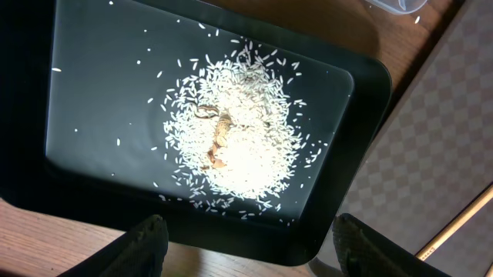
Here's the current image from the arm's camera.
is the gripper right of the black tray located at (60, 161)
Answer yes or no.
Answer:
yes
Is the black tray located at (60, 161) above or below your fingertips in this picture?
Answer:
above
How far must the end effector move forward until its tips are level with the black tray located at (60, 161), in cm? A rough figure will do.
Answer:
12 cm
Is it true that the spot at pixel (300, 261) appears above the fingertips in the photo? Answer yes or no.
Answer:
no
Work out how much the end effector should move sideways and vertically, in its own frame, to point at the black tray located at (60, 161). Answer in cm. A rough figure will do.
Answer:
left: 17 cm, then down: 5 cm
